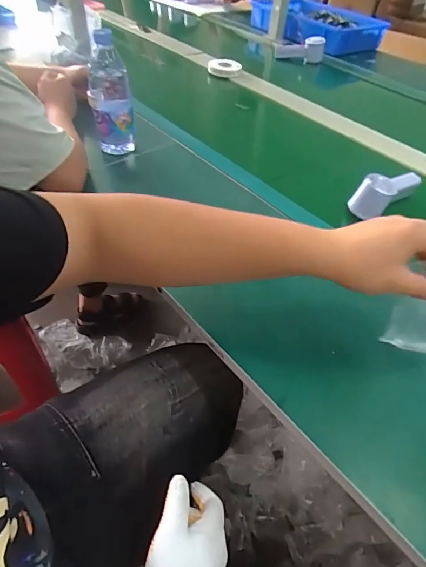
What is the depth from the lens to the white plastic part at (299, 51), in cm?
119.2
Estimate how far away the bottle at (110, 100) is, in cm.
67.1
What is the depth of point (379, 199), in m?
0.630
